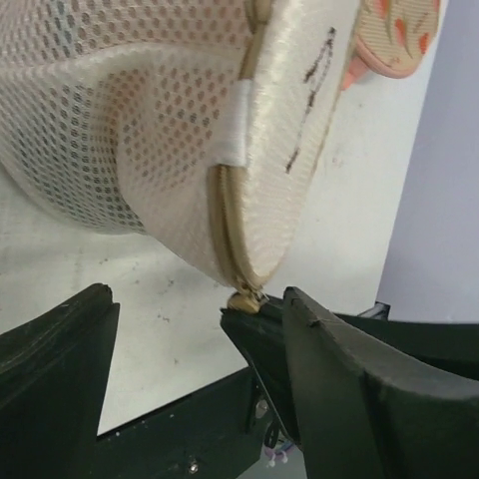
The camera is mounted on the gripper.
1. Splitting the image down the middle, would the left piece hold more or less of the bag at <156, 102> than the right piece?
more
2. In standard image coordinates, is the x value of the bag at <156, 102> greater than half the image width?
no
